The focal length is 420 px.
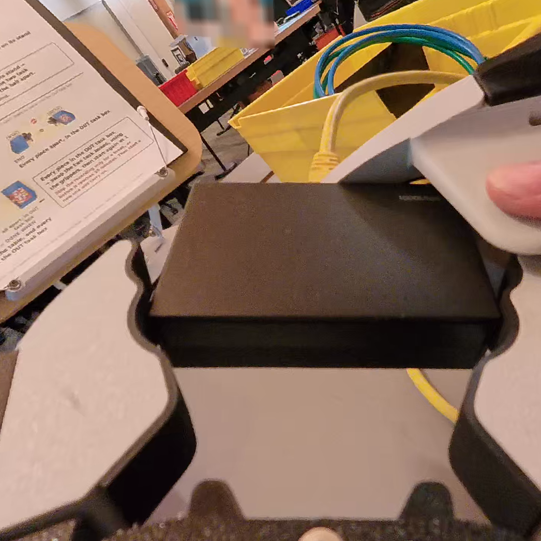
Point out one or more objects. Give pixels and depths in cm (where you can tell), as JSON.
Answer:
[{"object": "black switch", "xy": [311, 236], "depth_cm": 11.4}, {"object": "yellow plug", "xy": [319, 163]}, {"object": "yellow bin", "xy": [284, 123], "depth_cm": 42.3}]

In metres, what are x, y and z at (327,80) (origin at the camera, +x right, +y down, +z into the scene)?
(0.063, -0.196, 0.426)

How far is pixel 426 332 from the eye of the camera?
0.094 m

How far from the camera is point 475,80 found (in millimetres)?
113

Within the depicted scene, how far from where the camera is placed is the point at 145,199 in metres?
0.504

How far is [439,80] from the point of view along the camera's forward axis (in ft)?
0.807

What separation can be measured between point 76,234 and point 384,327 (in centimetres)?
44.1

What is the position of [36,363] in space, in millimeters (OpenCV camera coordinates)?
(-43, 18, 86)

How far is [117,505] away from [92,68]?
57.2cm

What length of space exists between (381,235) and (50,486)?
8.8 centimetres

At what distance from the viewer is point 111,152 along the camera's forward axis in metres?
0.510

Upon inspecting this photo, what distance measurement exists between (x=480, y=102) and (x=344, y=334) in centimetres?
7.5

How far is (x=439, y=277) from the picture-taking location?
99 millimetres

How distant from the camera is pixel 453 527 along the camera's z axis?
49mm

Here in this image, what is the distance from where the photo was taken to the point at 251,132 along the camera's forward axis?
0.501 metres
